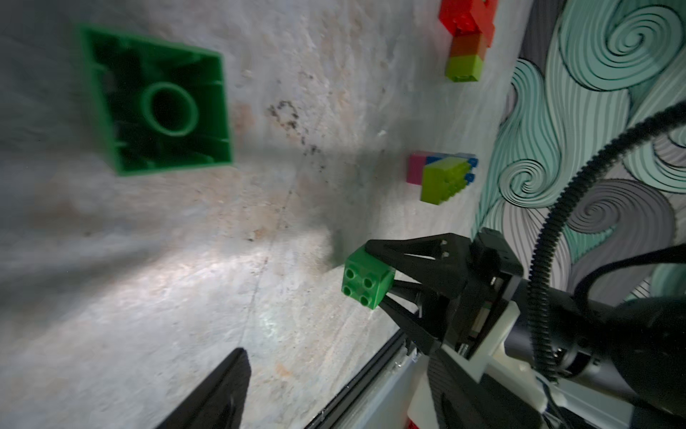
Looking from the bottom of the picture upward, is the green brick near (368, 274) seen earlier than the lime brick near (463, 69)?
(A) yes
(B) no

A

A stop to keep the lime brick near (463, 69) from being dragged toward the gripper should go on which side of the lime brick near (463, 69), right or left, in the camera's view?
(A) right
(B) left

B

